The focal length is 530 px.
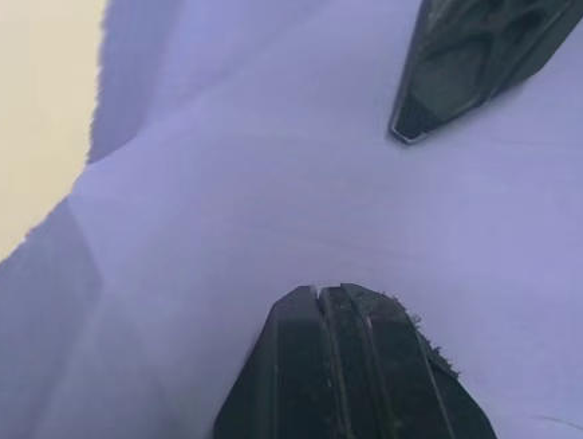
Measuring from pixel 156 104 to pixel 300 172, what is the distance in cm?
3.8

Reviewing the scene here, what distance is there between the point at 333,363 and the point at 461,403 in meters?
0.02

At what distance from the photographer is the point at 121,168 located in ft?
0.37

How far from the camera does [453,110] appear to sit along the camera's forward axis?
4.40 inches

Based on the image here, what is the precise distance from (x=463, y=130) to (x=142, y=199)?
68mm

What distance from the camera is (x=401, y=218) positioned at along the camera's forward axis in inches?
4.23

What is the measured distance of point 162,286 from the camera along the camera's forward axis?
3.99 inches

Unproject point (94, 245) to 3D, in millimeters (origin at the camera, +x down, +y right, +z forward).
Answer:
(5, -39, 104)

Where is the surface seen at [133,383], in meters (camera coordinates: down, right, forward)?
(0.028, -0.027, 0.088)

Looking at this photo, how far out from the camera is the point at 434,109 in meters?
0.11

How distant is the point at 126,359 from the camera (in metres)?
0.09

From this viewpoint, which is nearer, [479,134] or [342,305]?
[342,305]

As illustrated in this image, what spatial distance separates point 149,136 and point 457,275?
72 millimetres

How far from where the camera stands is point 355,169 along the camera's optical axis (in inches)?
4.48

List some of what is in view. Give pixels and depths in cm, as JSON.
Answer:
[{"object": "paper", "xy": [195, 204], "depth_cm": 11.0}]

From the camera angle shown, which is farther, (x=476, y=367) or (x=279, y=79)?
(x=279, y=79)

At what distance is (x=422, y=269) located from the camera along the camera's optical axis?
0.10 m
